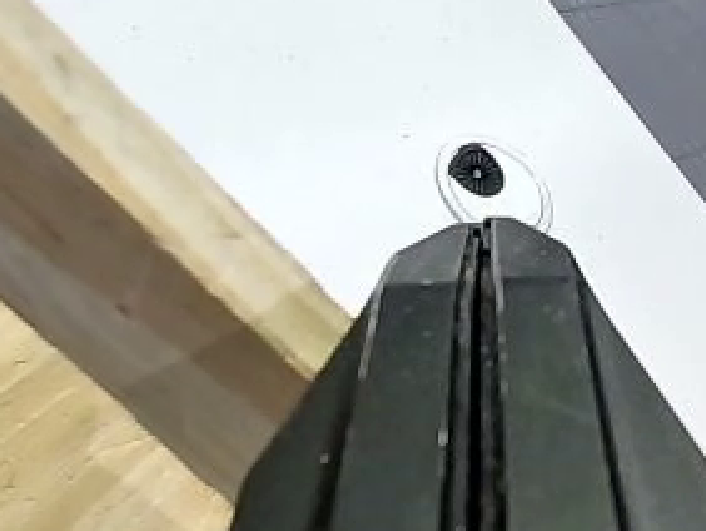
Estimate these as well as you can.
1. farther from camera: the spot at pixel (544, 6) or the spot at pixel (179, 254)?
The spot at pixel (544, 6)
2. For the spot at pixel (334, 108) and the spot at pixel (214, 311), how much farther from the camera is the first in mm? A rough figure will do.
204 mm
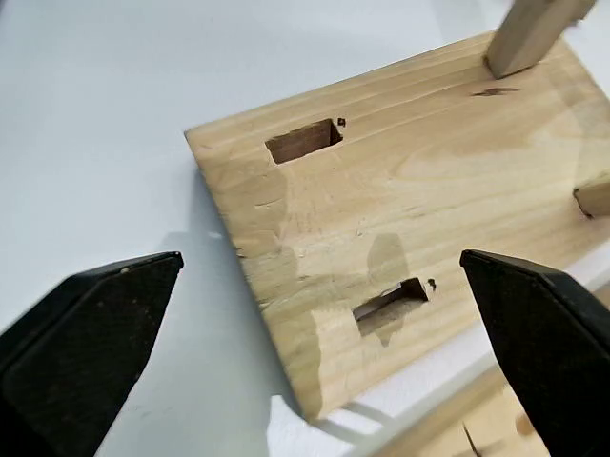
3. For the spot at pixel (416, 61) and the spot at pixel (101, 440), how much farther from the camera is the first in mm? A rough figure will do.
99 mm
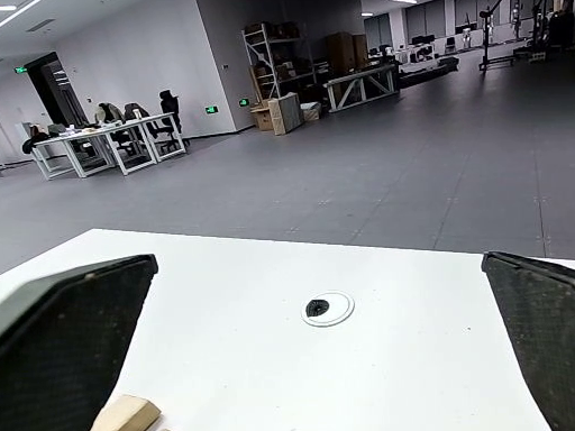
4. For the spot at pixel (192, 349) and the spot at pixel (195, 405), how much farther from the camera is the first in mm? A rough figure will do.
69 mm
